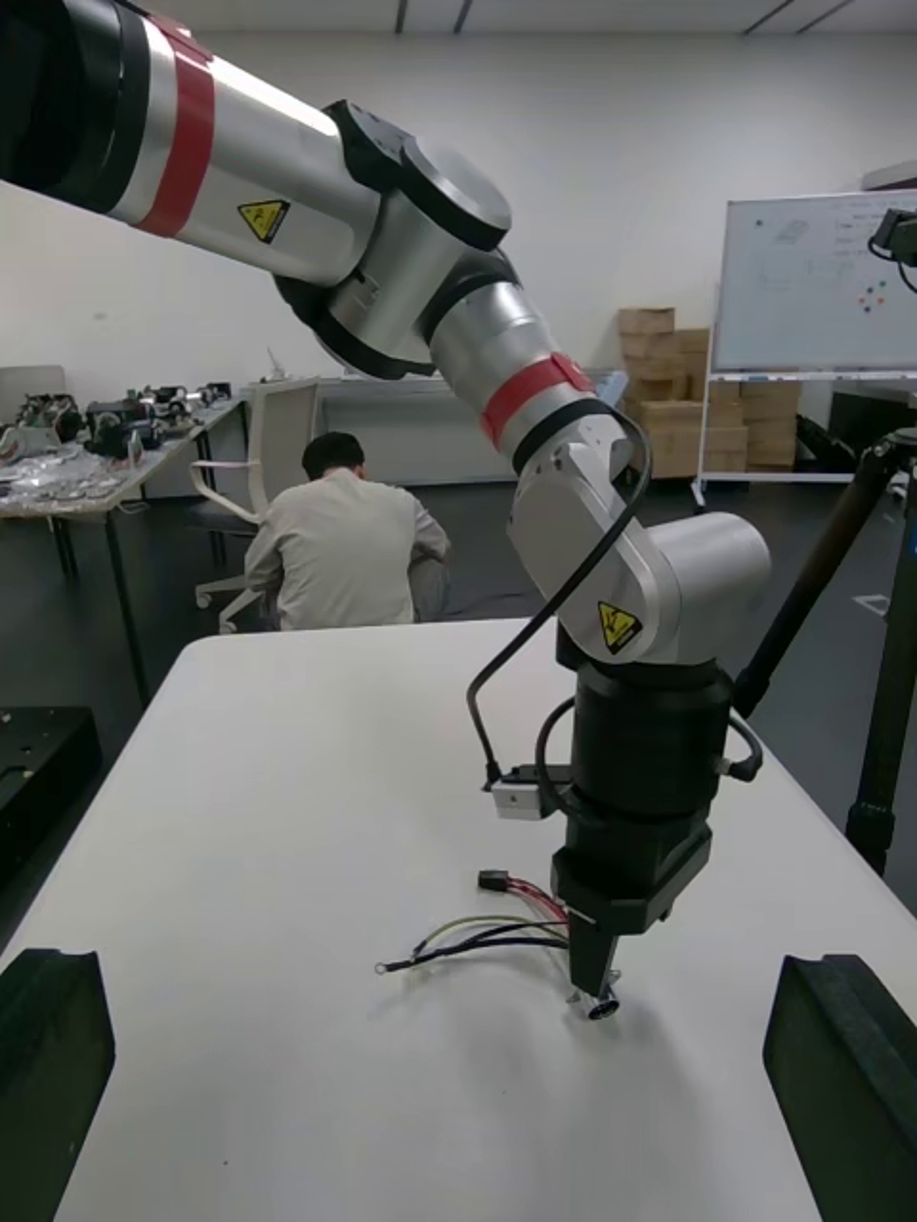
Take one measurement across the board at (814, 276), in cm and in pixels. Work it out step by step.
True span: about 89.6 cm
Endpoints: (814, 197), (814, 369)
Apparent span = 369 - 197 = 172 px
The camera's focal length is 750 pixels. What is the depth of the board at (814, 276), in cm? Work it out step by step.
Depth = focal length * true span / apparent span = 750 * 89.6 / 172 = 390.7 cm
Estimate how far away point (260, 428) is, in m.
2.698
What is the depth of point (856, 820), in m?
0.951
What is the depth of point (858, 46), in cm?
436.2
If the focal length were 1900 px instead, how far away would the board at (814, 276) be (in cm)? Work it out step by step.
Depth = focal length * true span / apparent span = 1900 * 89.6 / 172 = 989.8 cm
